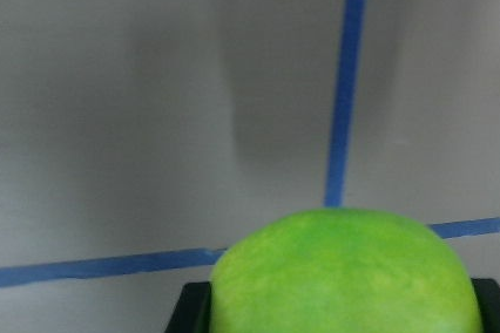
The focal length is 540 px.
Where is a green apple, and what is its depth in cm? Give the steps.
Position in the image: (335, 298)
Edge pixels: (213, 297), (474, 297)
Size in pixels = 474 − 213 = 261 px
Actual size ≈ 6.7 cm
Distance from the camera = focal length × actual size ÷ size in pixels = 540 × 6.7 ÷ 261 = 13.9 cm
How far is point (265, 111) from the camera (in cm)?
25.0
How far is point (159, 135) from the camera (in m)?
0.24
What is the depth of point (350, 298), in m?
0.13
